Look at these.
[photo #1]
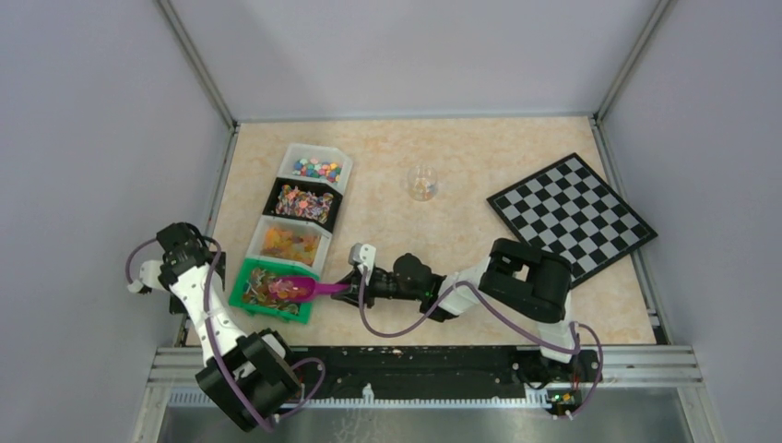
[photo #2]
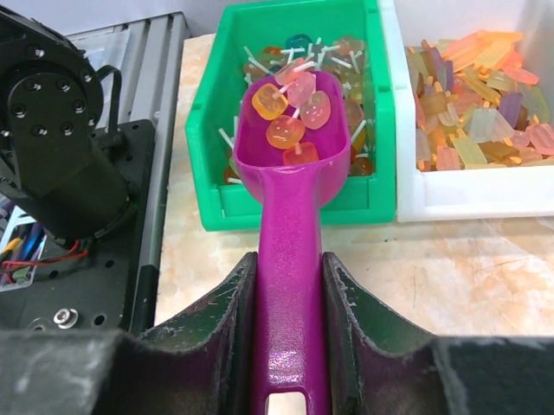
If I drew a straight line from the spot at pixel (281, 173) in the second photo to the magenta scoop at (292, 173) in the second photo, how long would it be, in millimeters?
~4 millimeters
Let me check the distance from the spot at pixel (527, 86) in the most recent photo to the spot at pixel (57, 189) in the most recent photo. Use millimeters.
~316 millimeters
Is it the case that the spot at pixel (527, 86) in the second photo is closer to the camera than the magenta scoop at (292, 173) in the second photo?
No
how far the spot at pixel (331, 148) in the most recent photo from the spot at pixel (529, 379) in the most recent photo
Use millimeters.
~185 millimeters
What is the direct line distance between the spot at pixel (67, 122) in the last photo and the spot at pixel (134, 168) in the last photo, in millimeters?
~105 millimeters
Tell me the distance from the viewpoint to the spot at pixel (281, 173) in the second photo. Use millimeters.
~162 millimeters
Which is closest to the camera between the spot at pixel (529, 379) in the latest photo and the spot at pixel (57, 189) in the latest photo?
The spot at pixel (529, 379) in the latest photo
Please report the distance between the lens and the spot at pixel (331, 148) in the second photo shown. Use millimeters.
~209 millimeters
